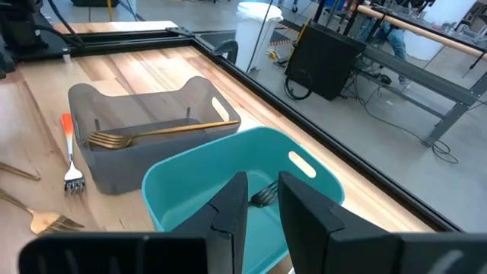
In the picture, is moving to the orange-handled fork near (x=70, y=157) from the centre a move towards or away from the right edge? -> Away from.
If the dark fork near (x=265, y=193) tows the orange-handled fork near (x=70, y=157) behind it, which way is the pair heading in the image, left or right? -> Right.
